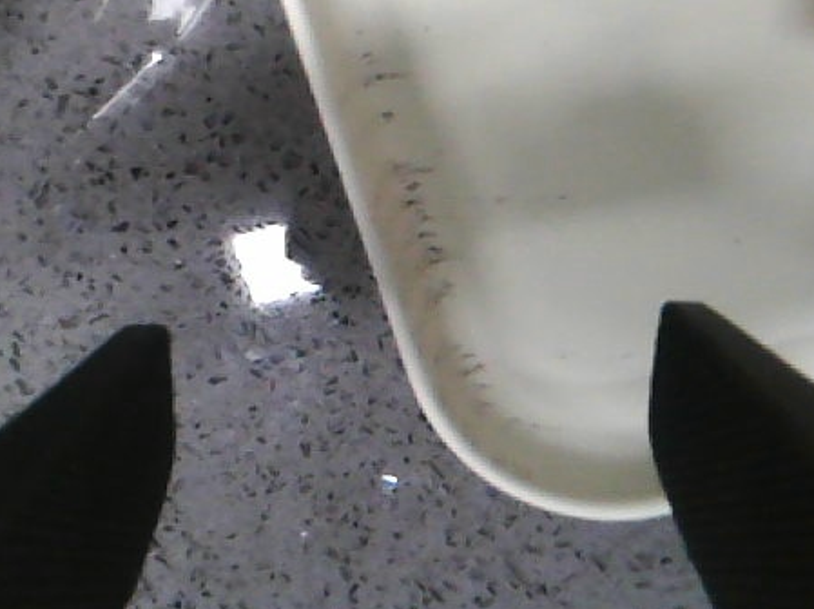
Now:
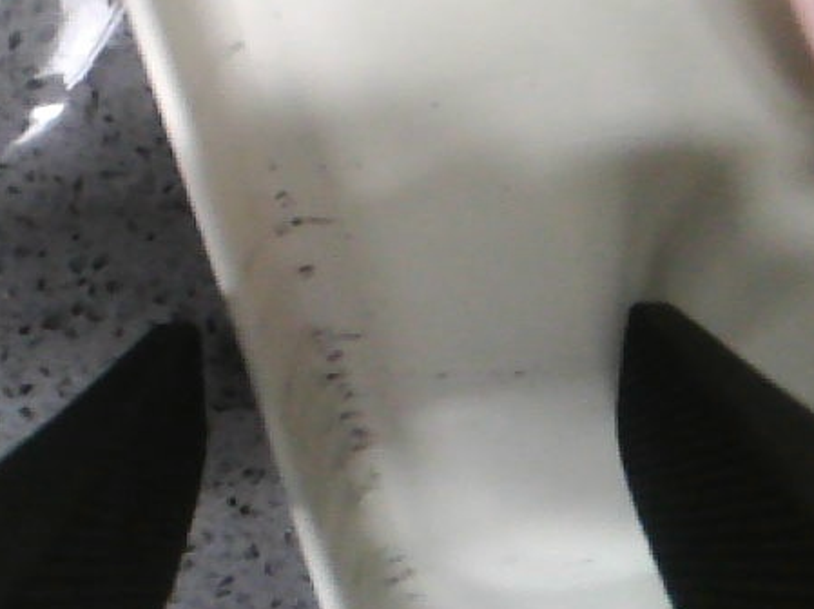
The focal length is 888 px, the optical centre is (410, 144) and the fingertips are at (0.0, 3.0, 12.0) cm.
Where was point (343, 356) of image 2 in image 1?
[419, 186]
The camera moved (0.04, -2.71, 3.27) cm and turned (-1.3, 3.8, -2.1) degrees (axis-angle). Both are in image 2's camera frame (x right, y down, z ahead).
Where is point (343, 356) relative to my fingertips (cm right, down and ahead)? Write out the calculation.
In image 1: (419, 186)
Lens distortion: small
With the camera's turn undone = (419, 186) rotated by (1.3, -3.8, 2.1) degrees = (359, 165)
Shift in y = 165 - 356 = -191 px
Pixels from centre = 165 - 144 = 21 px
Depth = (focal length · move down - pixels from centre · move ahead) / shift = (888 · (-2.71) - 21 · 3.27) / (-191) = (-2406.48 - 68.67) / (-191) = -2475.15 / (-191) = 13.0 cm
Right of the camera = (x - centre x) · depth / focal length = (343 - 410) · 13.0 / 888 = -1.0 cm
Down from the camera = (y - centre y) · depth / focal length = (356 - 144) · 13.0 / 888 = 3.1 cm
From the fingertips = (right, down, depth) - fingertips = (-1.0, 3.1, 13.0) - (0.0, 3.0, 12.0) = (-1.0, 0.1, 1.0) cm
Between the fingers? maybe
